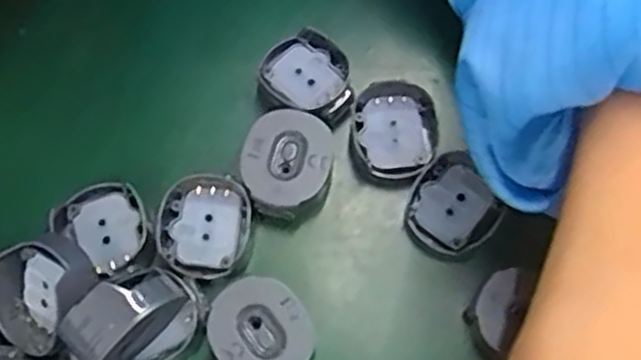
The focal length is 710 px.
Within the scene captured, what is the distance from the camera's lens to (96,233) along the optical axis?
7.80 inches

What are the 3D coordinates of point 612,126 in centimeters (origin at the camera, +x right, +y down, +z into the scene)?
(5.4, -1.0, 13.0)

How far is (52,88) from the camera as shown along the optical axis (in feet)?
0.747

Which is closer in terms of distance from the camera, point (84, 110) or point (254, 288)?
point (254, 288)

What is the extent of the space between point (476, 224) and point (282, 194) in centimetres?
5.4

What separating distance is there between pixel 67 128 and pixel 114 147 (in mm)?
16

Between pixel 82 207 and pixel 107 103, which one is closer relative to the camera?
pixel 82 207

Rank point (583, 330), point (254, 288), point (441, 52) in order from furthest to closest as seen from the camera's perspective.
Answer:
point (441, 52) → point (254, 288) → point (583, 330)

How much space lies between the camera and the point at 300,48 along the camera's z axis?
0.215 metres

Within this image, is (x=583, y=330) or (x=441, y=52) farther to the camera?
(x=441, y=52)

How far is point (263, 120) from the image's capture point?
20.0cm

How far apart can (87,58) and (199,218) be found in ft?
0.233

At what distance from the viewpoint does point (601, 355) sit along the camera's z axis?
0.370 feet

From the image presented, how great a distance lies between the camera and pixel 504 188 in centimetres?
16.1

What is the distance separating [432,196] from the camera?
0.199 meters

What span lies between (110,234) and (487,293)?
0.337 ft

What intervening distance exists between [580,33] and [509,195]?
50mm

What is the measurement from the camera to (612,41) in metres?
0.116

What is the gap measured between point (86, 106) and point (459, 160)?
0.386ft

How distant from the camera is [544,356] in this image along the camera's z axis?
0.118 m

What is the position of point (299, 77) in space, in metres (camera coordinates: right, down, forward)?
(-0.006, -0.031, 0.213)

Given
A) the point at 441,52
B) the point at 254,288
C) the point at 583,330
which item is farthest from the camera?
the point at 441,52

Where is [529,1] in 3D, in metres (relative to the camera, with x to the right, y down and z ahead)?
(0.040, -0.034, 0.134)
